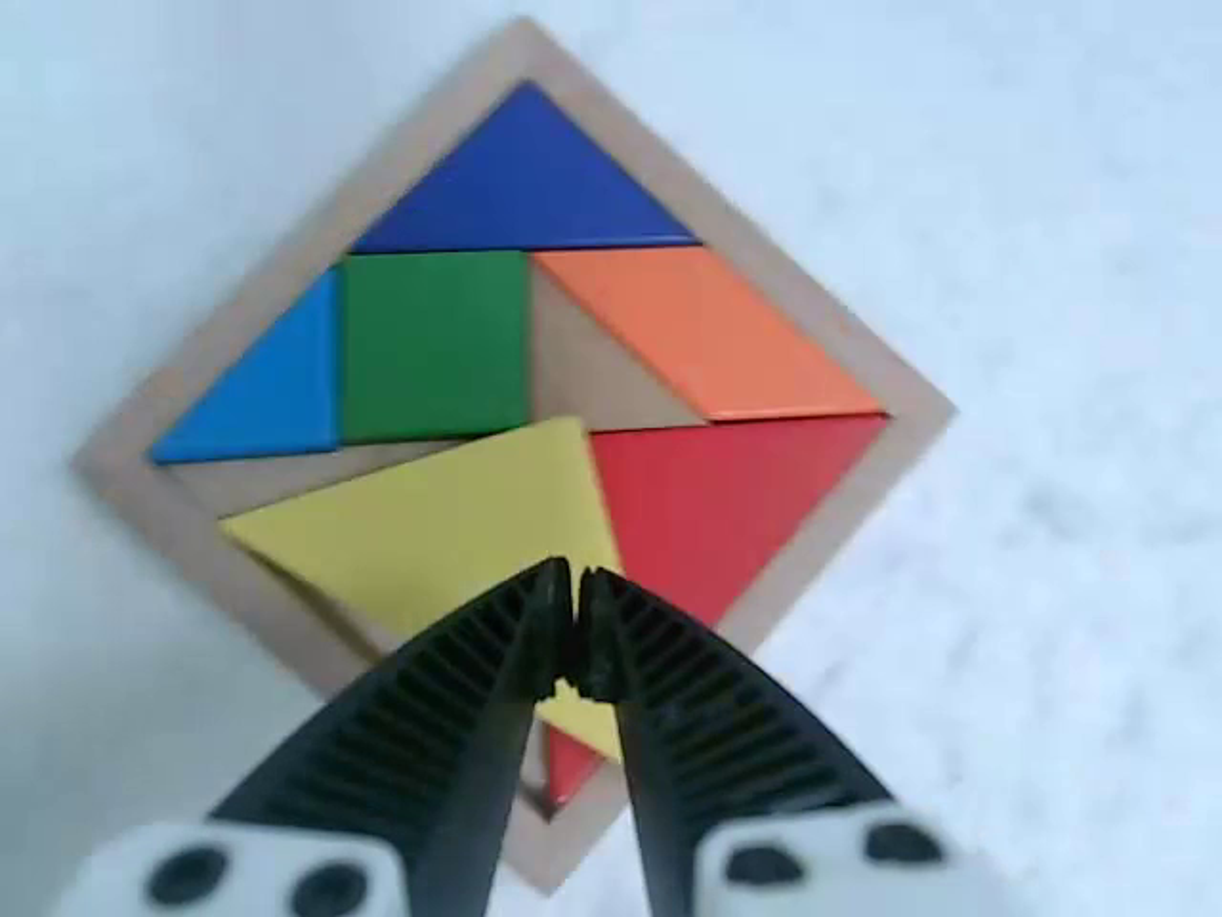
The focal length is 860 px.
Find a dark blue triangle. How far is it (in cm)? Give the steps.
Location: (526, 182)
Edges: (524, 83), (527, 249)
Apparent size = sqrt((527 - 524)**2 + (249 - 83)**2) = 166 px
Physical size ~ 3.4 cm
Distance = focal length * physical size / apparent size = 860 * 3.4 / 166 = 17.6 cm
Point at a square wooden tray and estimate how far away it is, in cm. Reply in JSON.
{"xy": [869, 373], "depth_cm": 17.1}
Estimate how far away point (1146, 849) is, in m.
0.163
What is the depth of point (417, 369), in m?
0.164
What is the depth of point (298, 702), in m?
0.160
